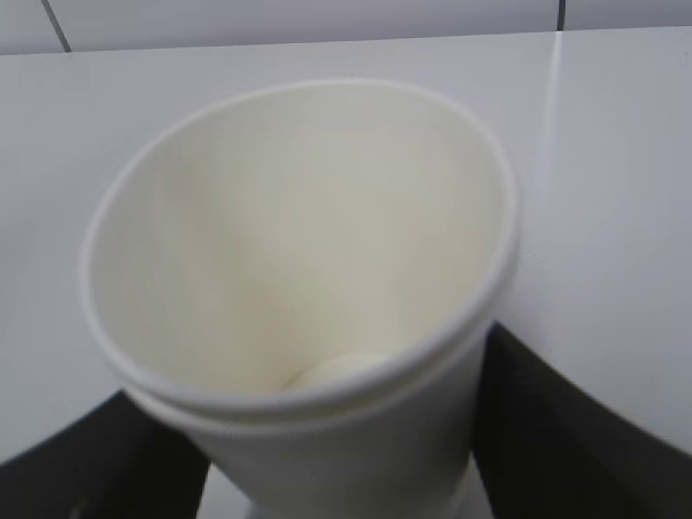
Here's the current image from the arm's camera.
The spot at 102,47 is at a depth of 46.5 cm.
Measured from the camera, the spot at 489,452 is 10.5 cm away.
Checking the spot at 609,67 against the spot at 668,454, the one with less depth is the spot at 668,454.
